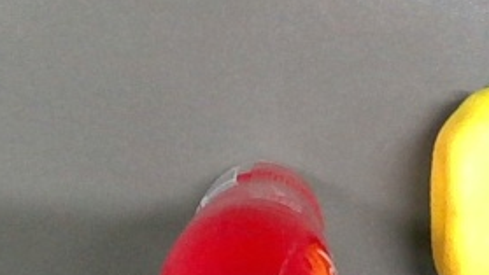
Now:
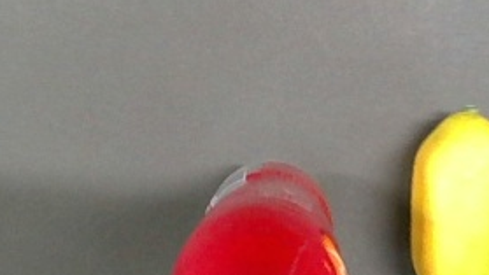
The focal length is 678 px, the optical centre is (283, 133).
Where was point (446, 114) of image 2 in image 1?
[469, 93]
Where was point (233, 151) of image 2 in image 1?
[227, 139]
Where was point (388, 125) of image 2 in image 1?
[402, 107]
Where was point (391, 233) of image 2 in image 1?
[408, 231]
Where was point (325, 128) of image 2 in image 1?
[330, 112]
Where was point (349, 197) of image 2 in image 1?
[359, 189]
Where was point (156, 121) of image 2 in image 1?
[139, 106]
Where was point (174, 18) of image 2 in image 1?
out of view
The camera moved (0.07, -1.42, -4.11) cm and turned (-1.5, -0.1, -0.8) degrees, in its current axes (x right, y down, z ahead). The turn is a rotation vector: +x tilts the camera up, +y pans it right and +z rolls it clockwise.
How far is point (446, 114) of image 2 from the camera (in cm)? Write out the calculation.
Match in image 1: (469, 93)
Lens distortion: small
Corrected for the turn = (469, 93) rotated by (1.5, 0.1, 0.8) degrees = (471, 78)
Parallax in y = 78 − 114 = -36 px
Pixels from centre = 78 − 133 = -55 px
Depth = (focal length × move down − pixels from centre × move ahead) / parallax = (678 × (-1.42) − (-55) × (-4.11)) / (-36) = (-962.76 − 226.05) / (-36) = -1188.81 / (-36) = 33.0 cm
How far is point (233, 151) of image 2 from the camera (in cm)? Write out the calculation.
Match in image 1: (227, 139)
Lens distortion: small
Corrected for the turn = (227, 139) rotated by (1.5, 0.1, 0.8) degrees = (228, 120)
Parallax in y = 120 − 151 = -31 px
Pixels from centre = 120 − 133 = -13 px
Depth = (focal length × move down − pixels from centre × move ahead) / parallax = (678 × (-1.42) − (-13) × (-4.11)) / (-31) = (-962.76 − 53.43) / (-31) = -1016.19 / (-31) = 32.8 cm
